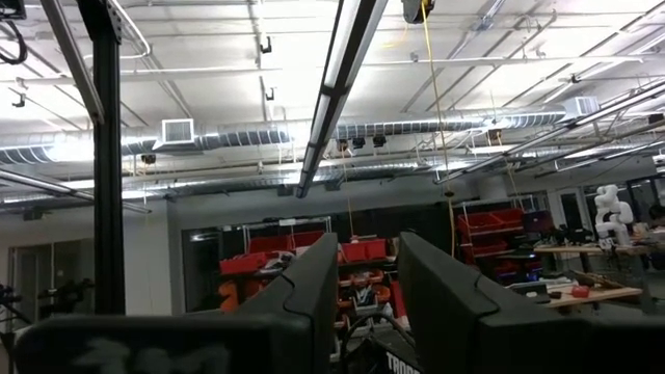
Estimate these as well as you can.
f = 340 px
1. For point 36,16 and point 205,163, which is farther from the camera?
point 205,163
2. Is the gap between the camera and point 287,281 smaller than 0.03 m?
no
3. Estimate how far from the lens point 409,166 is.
5.14 m
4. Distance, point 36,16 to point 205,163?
2.75 m
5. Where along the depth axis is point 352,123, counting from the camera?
4.27 m
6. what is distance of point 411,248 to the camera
0.09 m
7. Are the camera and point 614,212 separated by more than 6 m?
no
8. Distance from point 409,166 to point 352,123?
1.36 m
